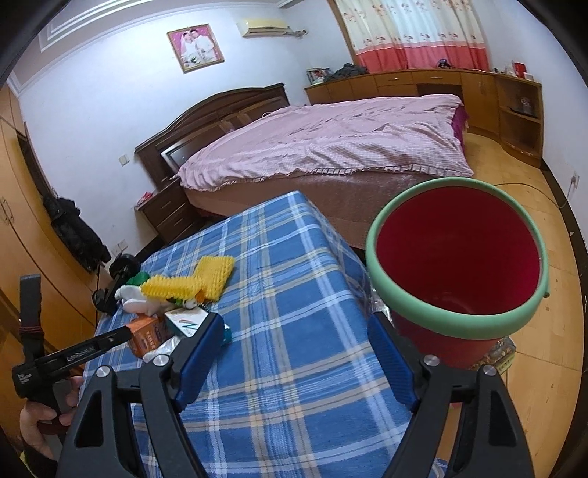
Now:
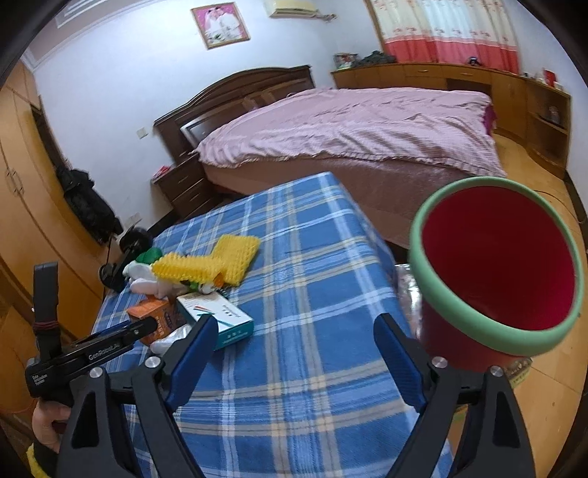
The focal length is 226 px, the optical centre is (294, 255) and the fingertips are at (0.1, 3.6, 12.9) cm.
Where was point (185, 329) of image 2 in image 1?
[173, 341]
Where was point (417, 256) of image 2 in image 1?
[370, 260]
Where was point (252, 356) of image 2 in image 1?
[231, 359]
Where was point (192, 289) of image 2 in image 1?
[177, 306]
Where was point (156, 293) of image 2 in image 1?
[146, 311]
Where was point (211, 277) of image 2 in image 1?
[193, 293]
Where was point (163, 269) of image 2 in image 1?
[151, 289]
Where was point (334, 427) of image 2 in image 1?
[303, 414]
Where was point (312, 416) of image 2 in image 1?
[283, 406]
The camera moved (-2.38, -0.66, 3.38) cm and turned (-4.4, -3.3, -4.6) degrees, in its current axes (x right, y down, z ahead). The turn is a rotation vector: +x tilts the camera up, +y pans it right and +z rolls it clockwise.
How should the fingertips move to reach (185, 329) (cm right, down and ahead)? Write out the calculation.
In image 1: (173, 341)
Lens distortion: too large to triangulate
Estimated depth ~ 21.9 cm
Right of the camera ~ -12.1 cm
Down from the camera ~ 8.2 cm
Offset = (right, down, depth) - fingertips = (-12.1, 8.2, 21.9) - (0.1, 3.6, 12.9) = (-12.2, 4.6, 9.0) cm
Between the fingers? no
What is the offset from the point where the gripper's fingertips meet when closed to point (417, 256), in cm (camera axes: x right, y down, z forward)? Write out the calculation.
In image 1: (370, 260)
Lens distortion: too large to triangulate
Estimated depth ~ 19.5 cm
Right of the camera ~ 11.8 cm
Down from the camera ~ 0.1 cm
Offset = (right, down, depth) - fingertips = (11.8, 0.1, 19.5) - (0.1, 3.6, 12.9) = (11.7, -3.5, 6.6) cm
Between the fingers? no
